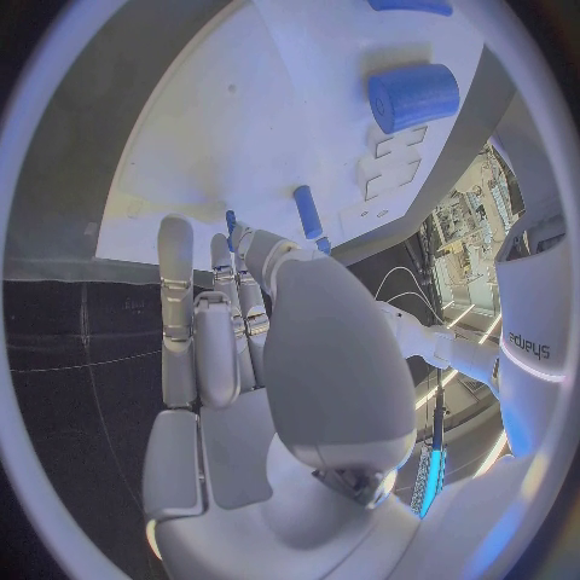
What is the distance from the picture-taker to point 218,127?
0.253ft

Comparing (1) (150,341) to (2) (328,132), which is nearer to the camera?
(2) (328,132)

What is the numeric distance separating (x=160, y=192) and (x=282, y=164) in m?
0.10

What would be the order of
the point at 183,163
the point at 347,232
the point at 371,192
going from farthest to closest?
the point at 347,232 → the point at 371,192 → the point at 183,163

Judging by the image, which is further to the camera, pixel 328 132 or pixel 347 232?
pixel 347 232

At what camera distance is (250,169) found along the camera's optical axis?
4.61 inches

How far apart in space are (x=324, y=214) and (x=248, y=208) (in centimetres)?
11.2

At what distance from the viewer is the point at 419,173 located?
163mm

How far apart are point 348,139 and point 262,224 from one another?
123 mm

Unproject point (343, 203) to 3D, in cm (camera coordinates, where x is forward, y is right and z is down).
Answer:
(20.1, 8.0, -9.3)

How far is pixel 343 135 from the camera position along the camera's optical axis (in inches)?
4.12

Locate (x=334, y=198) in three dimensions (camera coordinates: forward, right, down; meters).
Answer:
(0.187, 0.062, -0.091)

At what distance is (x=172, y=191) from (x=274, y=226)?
0.13m

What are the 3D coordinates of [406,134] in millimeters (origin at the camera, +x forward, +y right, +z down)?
(96, 109, -111)

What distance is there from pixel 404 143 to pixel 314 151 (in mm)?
87

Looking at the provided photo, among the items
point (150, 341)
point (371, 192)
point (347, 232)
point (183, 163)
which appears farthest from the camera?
point (150, 341)

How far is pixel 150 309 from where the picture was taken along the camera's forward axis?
1.917 ft

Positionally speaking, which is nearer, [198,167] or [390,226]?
[198,167]

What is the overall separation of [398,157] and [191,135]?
0.17 m

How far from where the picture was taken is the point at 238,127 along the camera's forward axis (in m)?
0.08

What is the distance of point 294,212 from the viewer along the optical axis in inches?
7.60

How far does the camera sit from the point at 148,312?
1.898ft

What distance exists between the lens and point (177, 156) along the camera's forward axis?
0.08m
